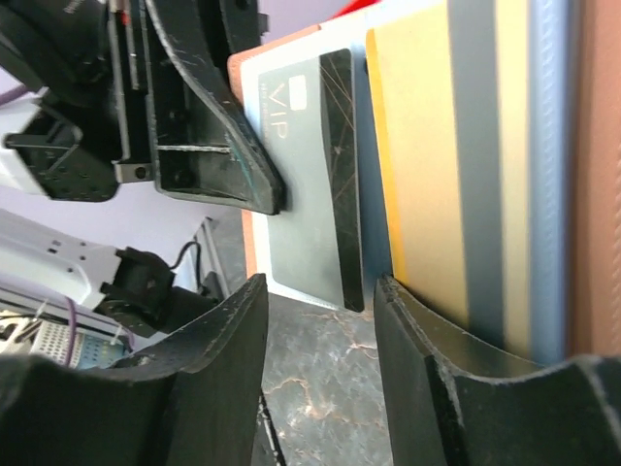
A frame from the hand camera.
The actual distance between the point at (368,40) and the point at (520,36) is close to 44 mm.
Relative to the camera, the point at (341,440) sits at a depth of 298 mm.
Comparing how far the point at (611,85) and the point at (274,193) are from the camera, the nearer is the point at (611,85).
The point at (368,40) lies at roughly 114 mm from the camera.
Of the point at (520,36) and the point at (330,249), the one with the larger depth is the point at (330,249).
